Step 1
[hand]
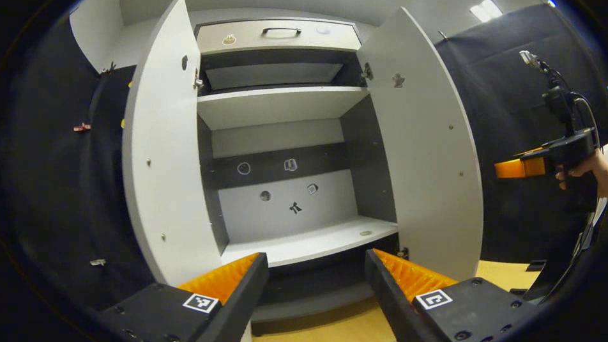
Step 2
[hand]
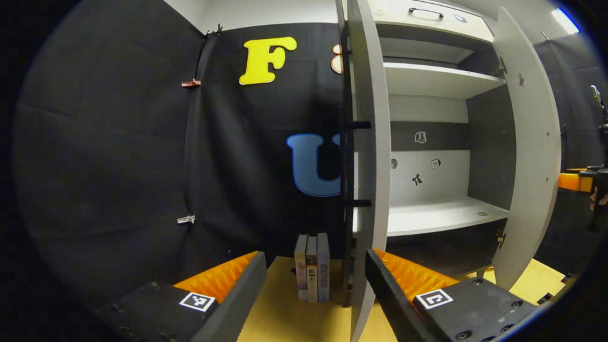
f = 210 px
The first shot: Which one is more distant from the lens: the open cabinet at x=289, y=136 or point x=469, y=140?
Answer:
The open cabinet at x=289, y=136.
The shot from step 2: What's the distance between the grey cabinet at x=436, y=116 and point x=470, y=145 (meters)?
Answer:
Approx. 0.21 m.
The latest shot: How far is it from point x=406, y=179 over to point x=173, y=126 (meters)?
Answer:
Approx. 0.97 m.
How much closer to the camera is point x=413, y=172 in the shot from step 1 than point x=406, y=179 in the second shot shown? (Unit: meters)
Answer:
0.25 m.
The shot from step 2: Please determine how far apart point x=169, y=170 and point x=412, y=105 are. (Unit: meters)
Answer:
Approx. 1.01 m.
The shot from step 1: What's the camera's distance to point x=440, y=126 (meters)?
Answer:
Approx. 0.32 m.
